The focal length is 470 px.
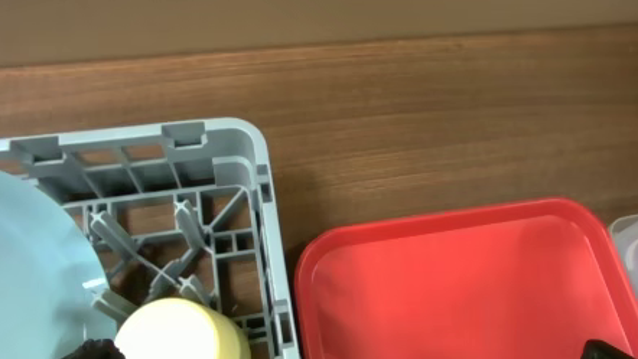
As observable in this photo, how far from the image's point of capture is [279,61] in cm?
49.3

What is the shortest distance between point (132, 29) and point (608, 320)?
19.97 inches

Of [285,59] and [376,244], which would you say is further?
[285,59]

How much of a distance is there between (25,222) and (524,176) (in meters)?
0.419

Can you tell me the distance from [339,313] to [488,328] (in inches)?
5.08

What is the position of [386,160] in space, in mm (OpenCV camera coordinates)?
(66, -18, 452)

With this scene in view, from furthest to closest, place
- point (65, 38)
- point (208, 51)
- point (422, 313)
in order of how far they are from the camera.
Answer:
point (208, 51), point (65, 38), point (422, 313)

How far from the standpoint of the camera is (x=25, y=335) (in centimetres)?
29.2

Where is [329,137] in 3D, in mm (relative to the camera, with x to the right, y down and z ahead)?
(11, -40, 458)

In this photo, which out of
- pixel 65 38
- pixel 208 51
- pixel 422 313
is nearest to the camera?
pixel 422 313

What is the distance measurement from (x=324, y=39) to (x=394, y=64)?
0.079 m

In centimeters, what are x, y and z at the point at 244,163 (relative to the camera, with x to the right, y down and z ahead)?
(-5.6, -1.2, 36.7)

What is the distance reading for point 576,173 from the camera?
0.464 m

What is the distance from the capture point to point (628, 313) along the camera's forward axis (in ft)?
1.281

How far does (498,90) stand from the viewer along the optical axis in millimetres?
502

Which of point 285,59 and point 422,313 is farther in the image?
point 285,59

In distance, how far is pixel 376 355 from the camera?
37.1 centimetres

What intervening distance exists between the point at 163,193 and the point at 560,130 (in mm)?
403

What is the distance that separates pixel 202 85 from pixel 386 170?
197 mm

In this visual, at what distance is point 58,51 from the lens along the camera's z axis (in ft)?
1.495

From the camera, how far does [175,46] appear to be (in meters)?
0.476

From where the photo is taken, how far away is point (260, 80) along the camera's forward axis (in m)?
0.481

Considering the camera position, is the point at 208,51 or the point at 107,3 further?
the point at 208,51
